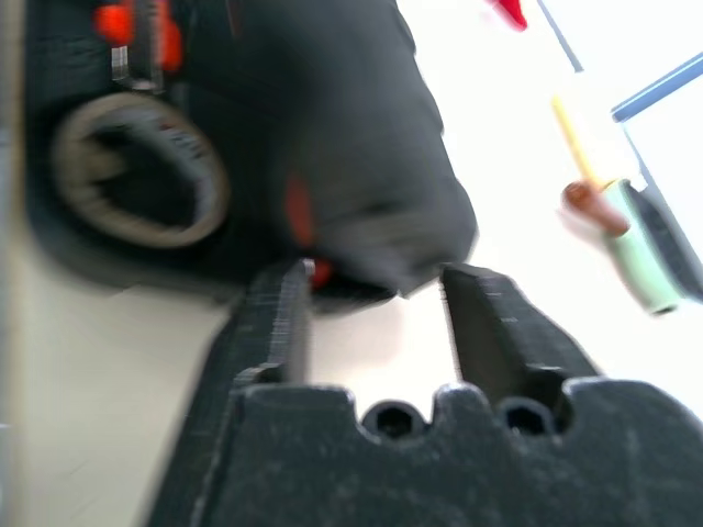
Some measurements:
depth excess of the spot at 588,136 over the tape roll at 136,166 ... 16.7 inches
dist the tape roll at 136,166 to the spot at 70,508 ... 3.9 inches
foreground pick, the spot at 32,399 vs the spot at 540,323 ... the spot at 540,323
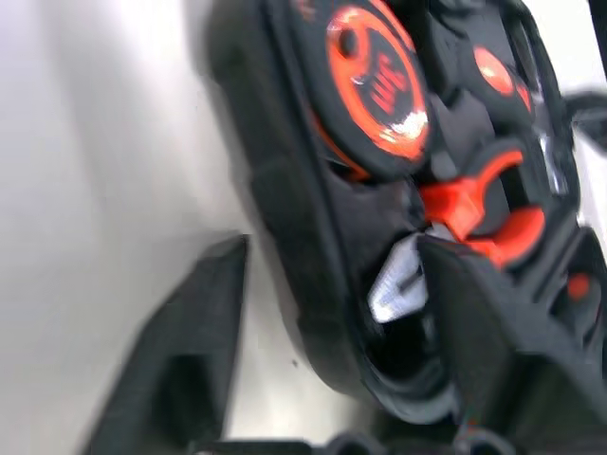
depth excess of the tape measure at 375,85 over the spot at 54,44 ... 1.1 inches
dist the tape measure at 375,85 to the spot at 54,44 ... 3.2 inches
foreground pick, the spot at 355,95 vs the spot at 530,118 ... the spot at 355,95
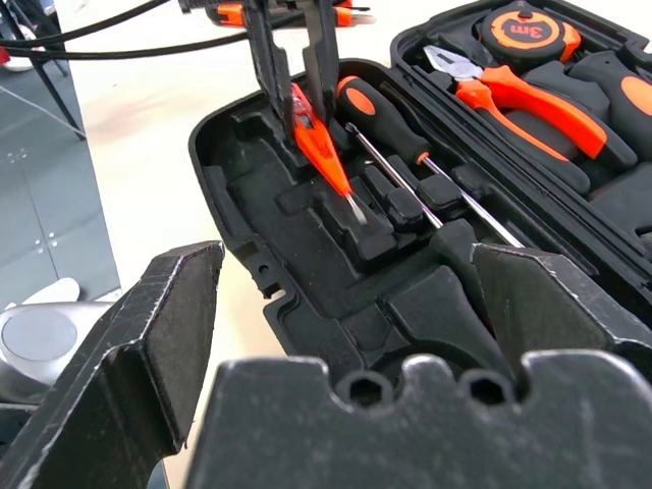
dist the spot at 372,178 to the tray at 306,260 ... 2.3 inches
